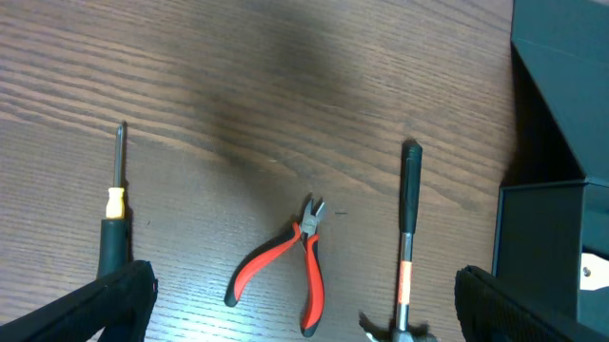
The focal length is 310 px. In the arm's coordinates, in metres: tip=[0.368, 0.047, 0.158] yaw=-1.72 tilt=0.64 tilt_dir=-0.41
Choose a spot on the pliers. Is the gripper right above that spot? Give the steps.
Pliers: at (303, 232)
Going straight down, the gripper lands at: (266, 241)
Offset right in the image ≈ 0.029 m
Offset up in the image ≈ 0.007 m
Image right, in the arm's axes = (cos(yaw), sin(yaw)) = (cos(-1.72), sin(-1.72)) = (-0.149, -0.989)
Image up, in the arm's axes = (-sin(yaw), cos(yaw)) = (0.989, -0.149)
Move = offset right × image right + offset up × image up = 0.029 × (-0.149, -0.989) + 0.007 × (0.989, -0.149) = (0.003, -0.030) m
Target = tip + move = (0.368, 0.047) + (0.003, -0.030) = (0.371, 0.017) m
Distance to move = √(0.003² + (-0.030)²) = 0.030 m
Lined up (within 0.02 m)? 0.030 ≥ 0.02, so no
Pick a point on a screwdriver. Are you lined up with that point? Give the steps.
Screwdriver: at (115, 224)
Going straight down, the gripper lands at: (266, 241)
Offset right in the image ≈ -0.112 m
Offset up in the image ≈ 0.013 m
Image right, in the arm's axes = (cos(yaw), sin(yaw)) = (cos(-1.72), sin(-1.72)) = (-0.149, -0.989)
Image up, in the arm's axes = (-sin(yaw), cos(yaw)) = (0.989, -0.149)
Move = offset right × image right + offset up × image up = -0.112 × (-0.149, -0.989) + 0.013 × (0.989, -0.149) = (0.030, 0.109) m
Target = tip + move = (0.368, 0.047) + (0.030, 0.109) = (0.398, 0.156) m
Distance to move = √(0.030² + 0.109²) = 0.113 m
Lined up (within 0.02 m)? 0.113 ≥ 0.02, so no
